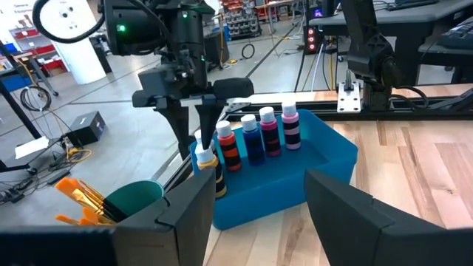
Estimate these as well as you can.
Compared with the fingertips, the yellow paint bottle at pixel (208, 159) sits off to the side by 6.0 cm left.
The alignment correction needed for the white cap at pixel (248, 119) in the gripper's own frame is 0.7 cm right and 6.8 cm down.
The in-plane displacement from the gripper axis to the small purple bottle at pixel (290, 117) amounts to 8.8 cm right and 7.0 cm down.
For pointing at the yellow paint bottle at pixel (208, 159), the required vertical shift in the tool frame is down.
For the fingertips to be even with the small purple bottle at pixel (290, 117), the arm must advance 35.1 cm.
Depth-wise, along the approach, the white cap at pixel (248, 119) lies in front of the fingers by 32.9 cm.
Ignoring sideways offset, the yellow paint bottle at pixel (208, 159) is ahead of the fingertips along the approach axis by 25.3 cm.
